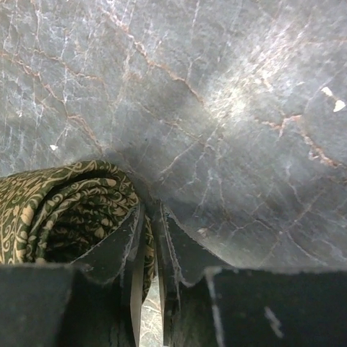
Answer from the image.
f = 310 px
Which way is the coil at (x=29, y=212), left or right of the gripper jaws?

left

